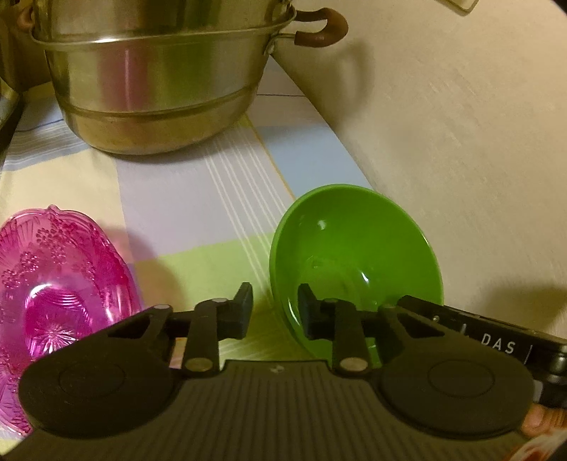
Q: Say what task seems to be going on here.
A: A gripper seems to be reaching for or handling a green container on a table.
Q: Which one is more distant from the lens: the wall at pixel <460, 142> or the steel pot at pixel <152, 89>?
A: The wall
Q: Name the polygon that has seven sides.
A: A heptagon
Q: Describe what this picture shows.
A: A black gripper is beside a green bowl or cup on a table with a striped, multicoloured covering, with a pink patterned glass dish to the left and a stacked metal pot behind.
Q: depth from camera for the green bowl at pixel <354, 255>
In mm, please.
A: 237 mm
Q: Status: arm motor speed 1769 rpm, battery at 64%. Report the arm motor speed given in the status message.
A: The arm motor speed is 1769 rpm.
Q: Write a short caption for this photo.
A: A black gripper meets a green container on a colourful tabletop.
